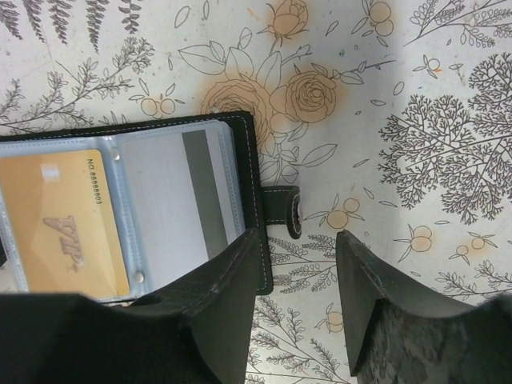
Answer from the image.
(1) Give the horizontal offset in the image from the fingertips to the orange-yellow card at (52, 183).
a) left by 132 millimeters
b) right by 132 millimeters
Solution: a) left by 132 millimeters
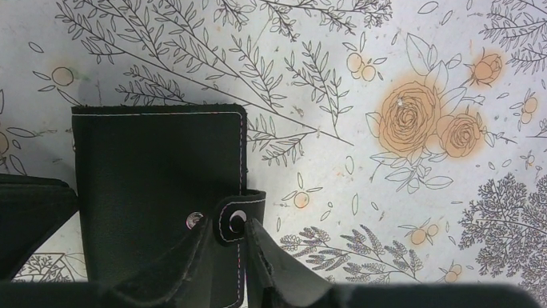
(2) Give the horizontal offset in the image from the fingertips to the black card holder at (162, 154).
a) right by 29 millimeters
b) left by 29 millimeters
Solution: b) left by 29 millimeters
